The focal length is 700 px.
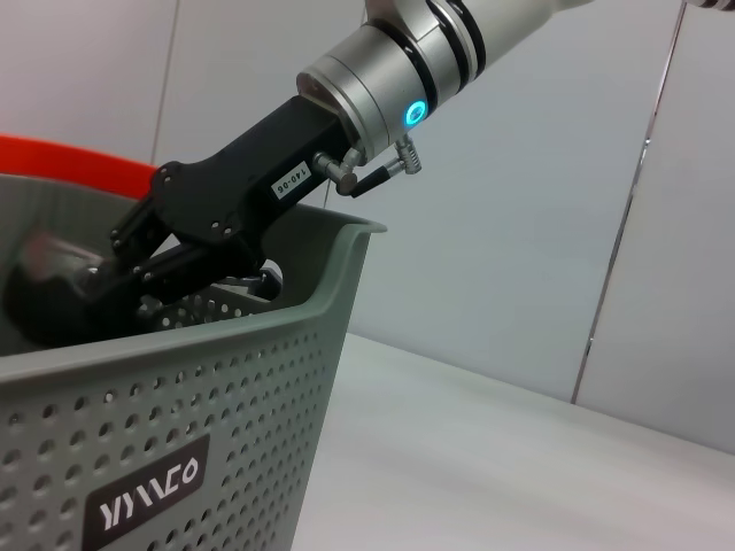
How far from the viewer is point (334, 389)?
0.694 m

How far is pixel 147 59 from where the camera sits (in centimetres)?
64.6

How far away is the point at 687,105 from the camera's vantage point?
2.554 feet

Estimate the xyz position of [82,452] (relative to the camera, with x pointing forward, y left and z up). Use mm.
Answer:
(196, 77, -48)

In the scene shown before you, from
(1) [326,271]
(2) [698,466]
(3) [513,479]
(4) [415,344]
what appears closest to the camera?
(1) [326,271]

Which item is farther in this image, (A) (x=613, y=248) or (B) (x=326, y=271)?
(A) (x=613, y=248)

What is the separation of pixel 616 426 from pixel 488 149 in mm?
359

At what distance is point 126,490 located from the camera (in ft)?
0.712

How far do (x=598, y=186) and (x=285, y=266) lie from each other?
1.744 feet

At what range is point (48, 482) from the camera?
0.188m

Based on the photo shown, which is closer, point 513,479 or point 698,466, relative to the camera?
point 513,479

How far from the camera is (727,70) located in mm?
760

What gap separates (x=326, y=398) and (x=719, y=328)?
58.5cm

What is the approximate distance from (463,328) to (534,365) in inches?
3.88

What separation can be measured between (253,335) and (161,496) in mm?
61

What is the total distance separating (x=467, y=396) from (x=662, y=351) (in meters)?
0.231

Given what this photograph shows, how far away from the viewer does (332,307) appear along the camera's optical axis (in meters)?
0.327

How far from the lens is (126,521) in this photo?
221 millimetres

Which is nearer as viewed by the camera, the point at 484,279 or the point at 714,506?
the point at 714,506

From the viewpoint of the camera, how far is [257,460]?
0.296 meters

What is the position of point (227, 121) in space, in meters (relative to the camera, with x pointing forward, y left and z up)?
(0.742, 0.139, 0.168)

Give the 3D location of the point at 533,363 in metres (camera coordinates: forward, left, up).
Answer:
(0.862, -0.213, -0.103)

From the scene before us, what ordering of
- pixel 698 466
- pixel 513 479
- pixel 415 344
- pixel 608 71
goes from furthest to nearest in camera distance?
1. pixel 415 344
2. pixel 608 71
3. pixel 698 466
4. pixel 513 479
